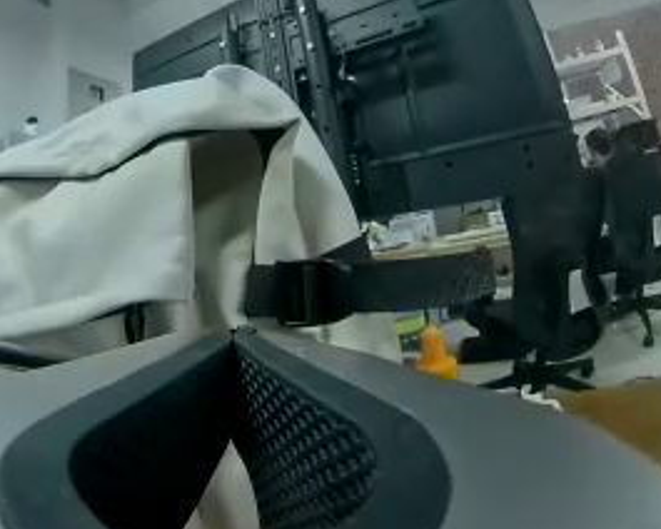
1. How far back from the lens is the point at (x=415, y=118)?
79.6 cm
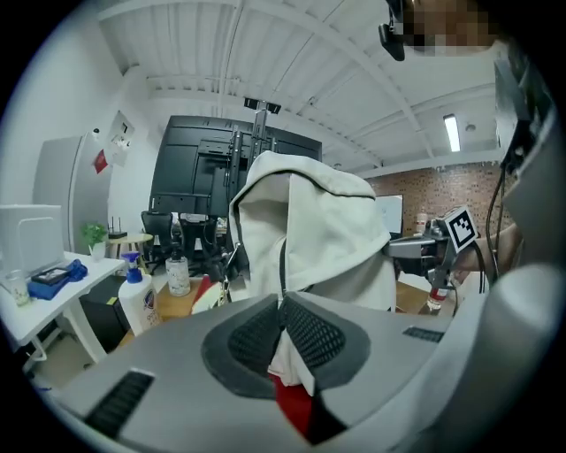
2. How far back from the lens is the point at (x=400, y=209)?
289.8 cm
